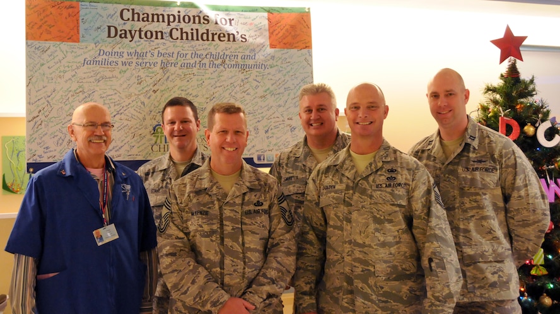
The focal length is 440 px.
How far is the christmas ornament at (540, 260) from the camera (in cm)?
396.9
